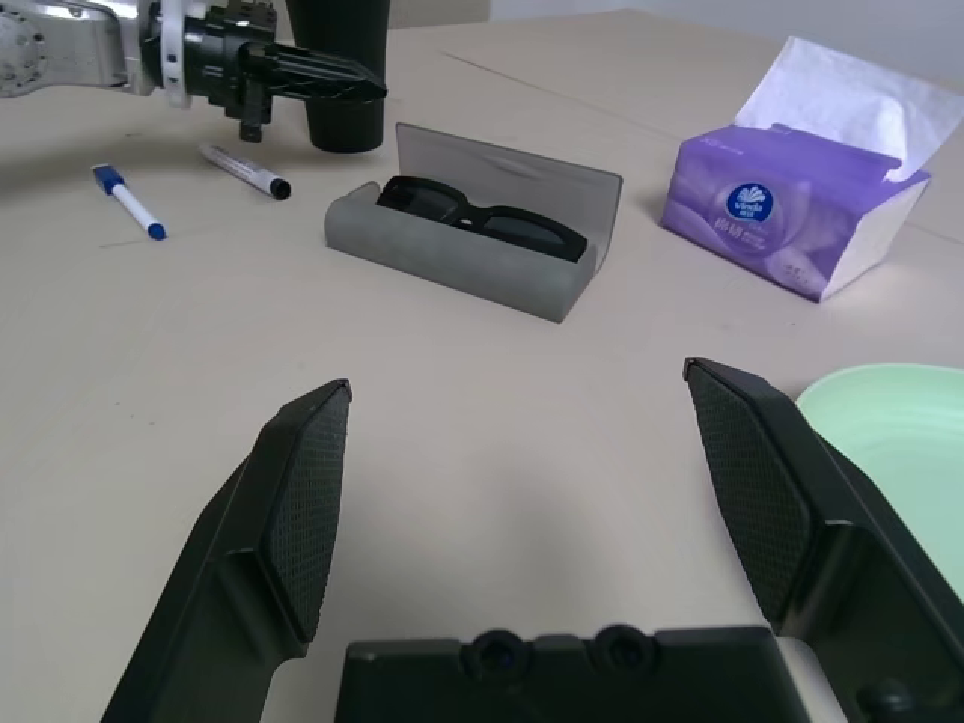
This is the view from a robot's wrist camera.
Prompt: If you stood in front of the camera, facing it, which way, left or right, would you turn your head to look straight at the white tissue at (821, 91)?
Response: left

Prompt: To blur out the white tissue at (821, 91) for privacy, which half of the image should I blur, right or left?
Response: right

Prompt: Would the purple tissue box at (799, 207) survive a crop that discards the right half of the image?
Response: no

